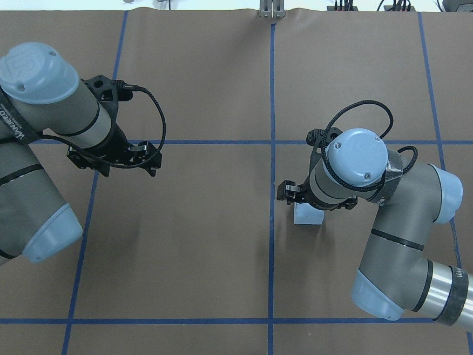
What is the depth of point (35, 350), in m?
0.731
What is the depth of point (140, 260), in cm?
79.5
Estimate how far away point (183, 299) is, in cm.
76.9
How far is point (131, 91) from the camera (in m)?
0.619
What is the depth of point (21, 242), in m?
0.471
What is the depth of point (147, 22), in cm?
101.3
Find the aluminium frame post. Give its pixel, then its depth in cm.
(271, 6), 99.1 cm
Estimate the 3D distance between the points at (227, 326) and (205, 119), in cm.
48.1
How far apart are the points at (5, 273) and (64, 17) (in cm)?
68.4
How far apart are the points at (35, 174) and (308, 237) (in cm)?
51.8
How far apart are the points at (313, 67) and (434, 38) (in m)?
0.347
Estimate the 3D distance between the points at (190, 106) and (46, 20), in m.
0.490
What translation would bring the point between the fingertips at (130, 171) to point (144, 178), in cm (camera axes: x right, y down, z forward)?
-1.4, 1.1, 11.9
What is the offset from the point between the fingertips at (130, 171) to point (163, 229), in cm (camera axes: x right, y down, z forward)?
4.0, 12.5, 8.0
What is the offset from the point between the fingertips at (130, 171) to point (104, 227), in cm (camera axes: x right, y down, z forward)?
-8.9, 12.0, 8.2
